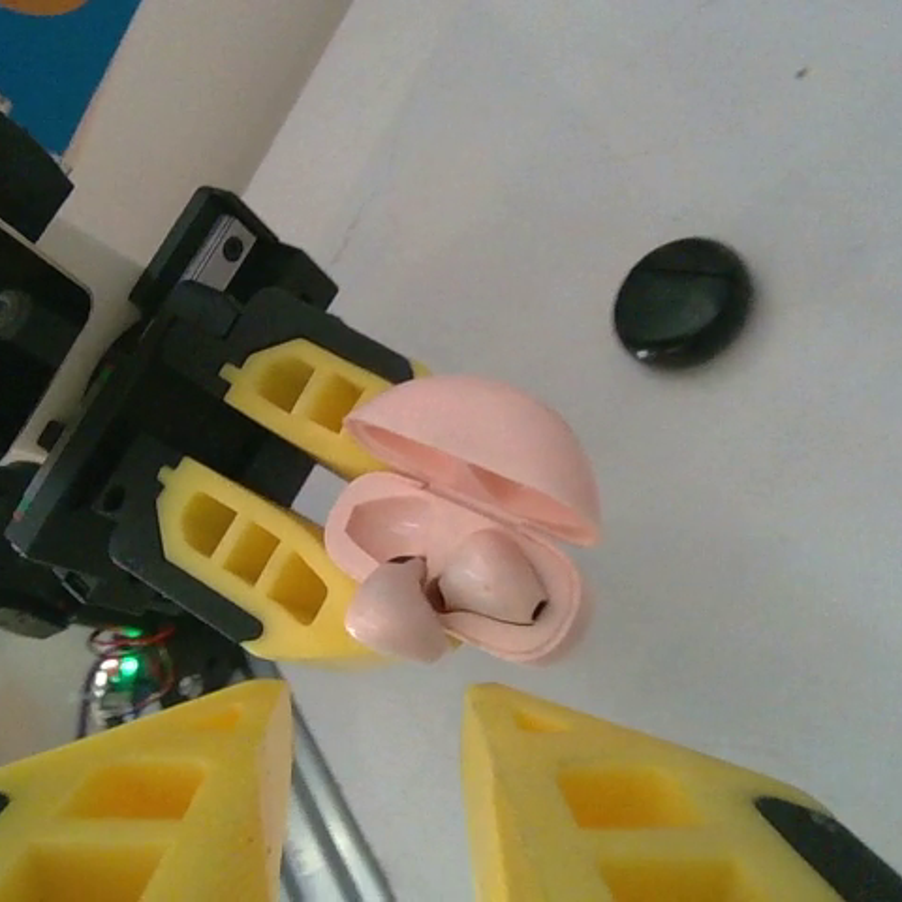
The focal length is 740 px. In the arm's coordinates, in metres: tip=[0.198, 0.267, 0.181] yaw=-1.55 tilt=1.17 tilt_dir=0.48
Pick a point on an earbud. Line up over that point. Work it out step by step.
Earbud: pixel (489, 577)
Going straight down, the gripper lands at: (830, 790)
Gap right in the picture ~ 0.004 m
Gap up in the picture ~ 0.022 m
Picture right, in the arm's axes = (cos(yaw), sin(yaw)) = (cos(-1.55), sin(-1.55)) = (0.021, -1.000)
Picture up, in the arm's axes = (-sin(yaw), cos(yaw)) = (1.000, 0.021)
Move = gap right * picture right + gap up * picture up = 0.004 * (0.021, -1.000) + 0.022 * (1.000, 0.021) = (0.022, -0.004) m
Target = tip + move = (0.198, 0.267) + (0.022, -0.004) = (0.220, 0.263) m
Length of the move = sqrt(0.022**2 + (-0.004)**2) = 0.022 m
Lined up before the move (within 0.02 m)? 0.022 >= 0.02, so no
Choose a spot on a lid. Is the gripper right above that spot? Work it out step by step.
Lid: pixel (485, 442)
Going straight down, the gripper lands at: (830, 790)
Gap right in the picture ~ 0.013 m, after correcting for the viewing angle (in raw pixels, the point is left of the landing spot)
Gap up in the picture ~ 0.039 m
Picture right, in the arm's axes = (cos(yaw), sin(yaw)) = (cos(-1.55), sin(-1.55)) = (0.021, -1.000)
Picture up, in the arm's axes = (-sin(yaw), cos(yaw)) = (1.000, 0.021)
Move = gap right * picture right + gap up * picture up = 0.013 * (0.021, -1.000) + 0.039 * (1.000, 0.021) = (0.039, -0.012) m
Target = tip + move = (0.198, 0.267) + (0.039, -0.012) = (0.237, 0.255) m
Length of the move = sqrt(0.039**2 + (-0.012)**2) = 0.041 m
Lined up (within 0.02 m)? 0.041 >= 0.02, so no
